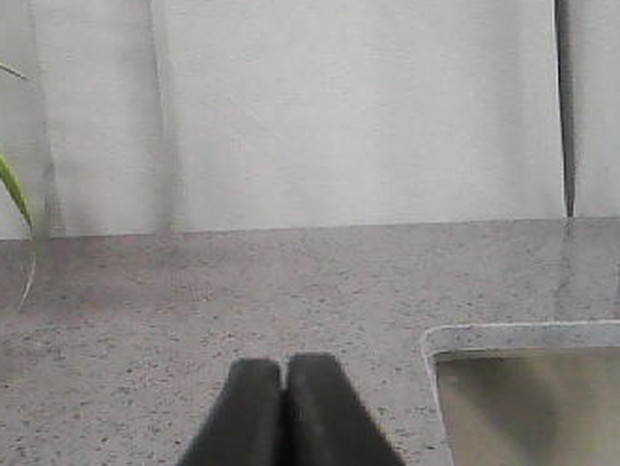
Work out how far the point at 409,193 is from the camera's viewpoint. 667 mm
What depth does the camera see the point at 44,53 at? 634 mm
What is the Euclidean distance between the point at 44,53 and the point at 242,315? 250 mm
